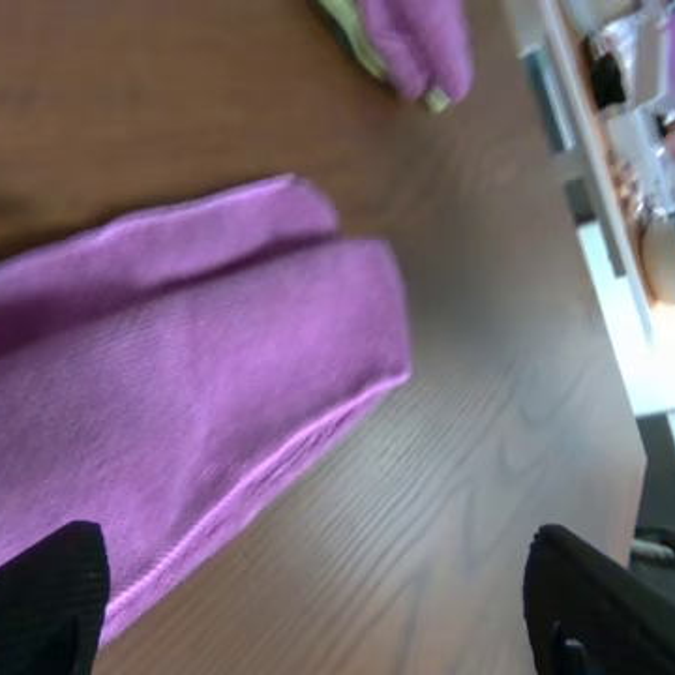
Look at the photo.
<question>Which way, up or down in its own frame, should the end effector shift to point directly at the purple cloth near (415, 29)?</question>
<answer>up</answer>
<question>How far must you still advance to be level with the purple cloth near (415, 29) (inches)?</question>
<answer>14.5 in</answer>
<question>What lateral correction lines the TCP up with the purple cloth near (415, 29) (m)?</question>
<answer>0.068 m to the right</answer>
